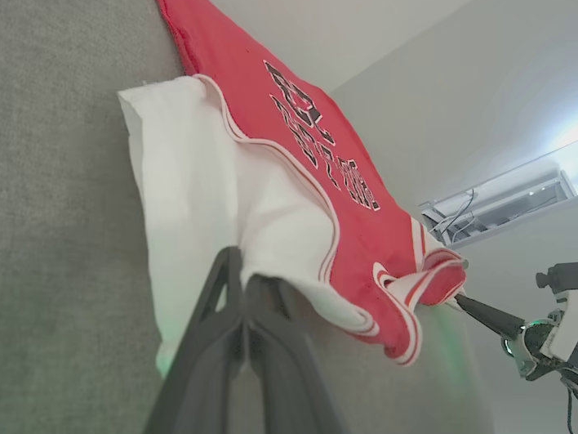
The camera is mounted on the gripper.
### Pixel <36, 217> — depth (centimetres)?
Around 14.2 cm.

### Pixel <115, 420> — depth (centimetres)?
Around 14.3 cm.

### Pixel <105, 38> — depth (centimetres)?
Around 21.4 cm.

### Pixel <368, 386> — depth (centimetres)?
Around 30.7 cm.

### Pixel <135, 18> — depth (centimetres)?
Around 24.7 cm.

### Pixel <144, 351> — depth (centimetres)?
Around 16.1 cm.

